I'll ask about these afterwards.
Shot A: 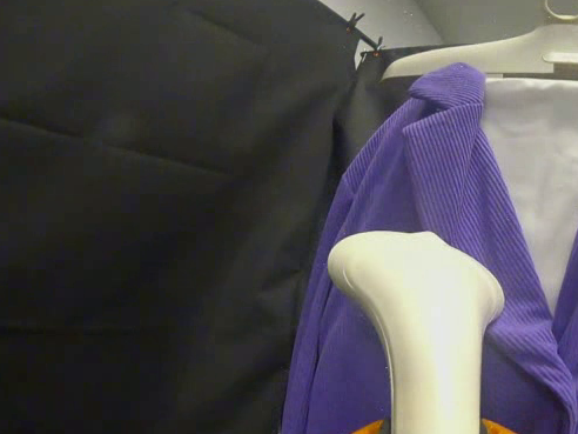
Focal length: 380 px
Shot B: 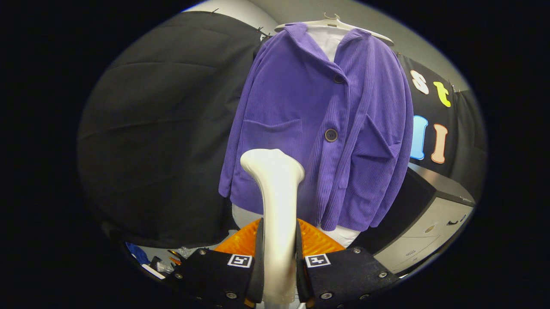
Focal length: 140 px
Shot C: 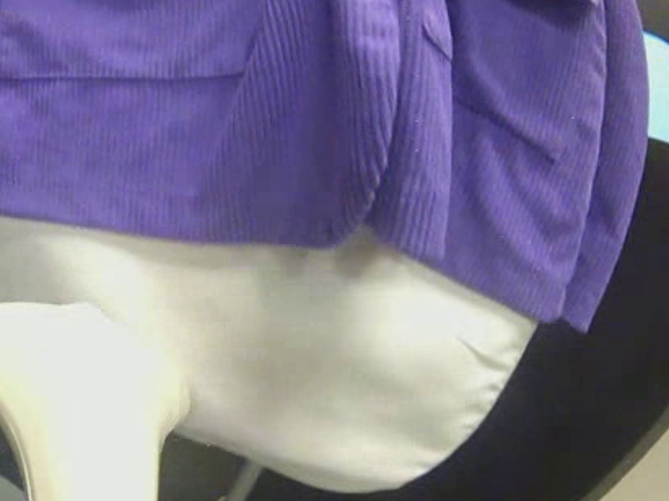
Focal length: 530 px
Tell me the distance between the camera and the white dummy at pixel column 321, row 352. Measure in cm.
23.9
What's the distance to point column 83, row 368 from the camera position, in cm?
13.5
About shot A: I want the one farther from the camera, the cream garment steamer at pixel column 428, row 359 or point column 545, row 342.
point column 545, row 342
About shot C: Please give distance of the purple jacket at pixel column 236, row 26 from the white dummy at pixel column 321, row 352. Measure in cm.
16.7
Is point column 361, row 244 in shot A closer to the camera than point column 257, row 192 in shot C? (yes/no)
yes
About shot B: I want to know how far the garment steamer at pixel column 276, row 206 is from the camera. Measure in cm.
12.5
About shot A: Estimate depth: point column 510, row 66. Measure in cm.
27.5
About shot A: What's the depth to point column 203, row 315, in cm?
75.8
